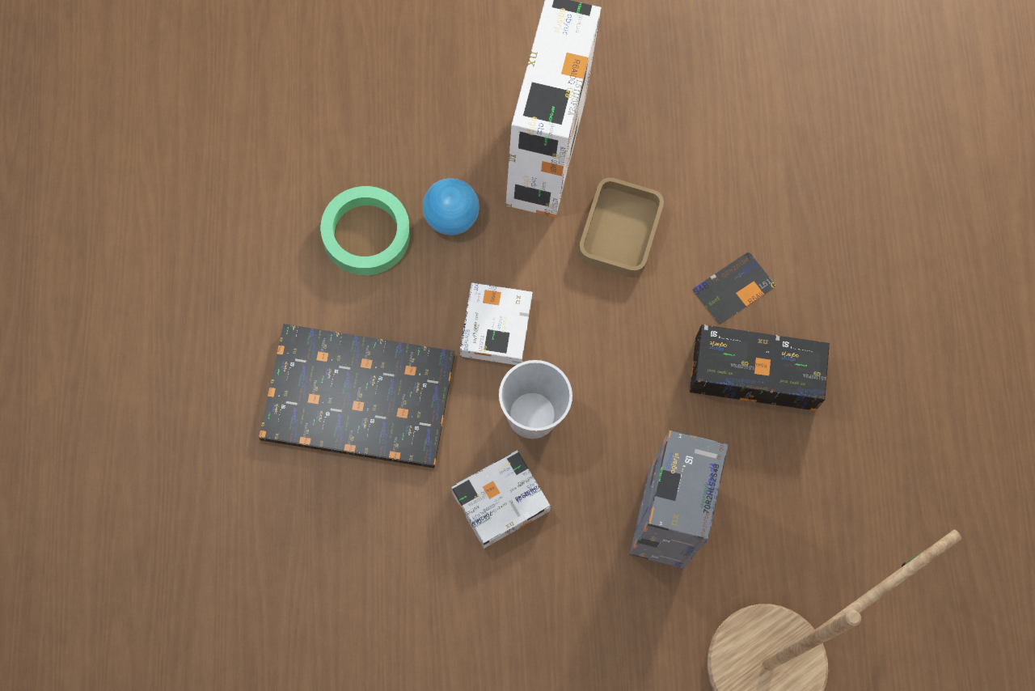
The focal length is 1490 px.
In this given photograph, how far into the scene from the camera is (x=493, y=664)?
1.63m

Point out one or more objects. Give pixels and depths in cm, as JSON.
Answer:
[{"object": "book", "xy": [357, 396], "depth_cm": 170.1}]

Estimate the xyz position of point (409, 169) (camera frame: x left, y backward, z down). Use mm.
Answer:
(131, -1806, -214)

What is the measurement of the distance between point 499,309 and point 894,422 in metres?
0.48

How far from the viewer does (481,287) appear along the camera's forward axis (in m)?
1.73

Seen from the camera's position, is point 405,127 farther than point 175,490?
Yes

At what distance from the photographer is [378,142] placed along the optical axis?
181.6 cm

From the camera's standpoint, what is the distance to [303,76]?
6.037 ft

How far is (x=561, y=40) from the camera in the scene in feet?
5.33

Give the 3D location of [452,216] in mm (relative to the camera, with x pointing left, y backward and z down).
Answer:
(76, -1726, -150)

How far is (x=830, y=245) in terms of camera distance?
1.79 metres

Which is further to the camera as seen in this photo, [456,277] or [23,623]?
[456,277]

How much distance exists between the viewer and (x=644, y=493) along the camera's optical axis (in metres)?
1.67

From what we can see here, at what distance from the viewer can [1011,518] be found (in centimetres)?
169.8

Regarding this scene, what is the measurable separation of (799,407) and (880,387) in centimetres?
10.2

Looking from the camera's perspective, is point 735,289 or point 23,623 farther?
point 735,289

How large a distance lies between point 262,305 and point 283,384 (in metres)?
0.11

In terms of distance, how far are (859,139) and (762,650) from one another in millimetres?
646
